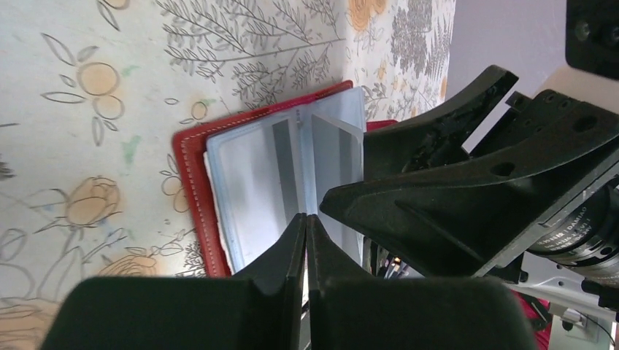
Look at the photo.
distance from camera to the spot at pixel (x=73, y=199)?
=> roughly 0.108 meters
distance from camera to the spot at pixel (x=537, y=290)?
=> roughly 0.357 meters
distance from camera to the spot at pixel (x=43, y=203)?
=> roughly 0.102 meters
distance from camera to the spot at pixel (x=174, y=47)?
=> roughly 0.129 meters
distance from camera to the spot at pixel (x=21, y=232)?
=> roughly 0.098 meters
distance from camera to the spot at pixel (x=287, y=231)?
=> roughly 0.115 meters
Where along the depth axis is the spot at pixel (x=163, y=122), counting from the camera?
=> roughly 0.131 meters
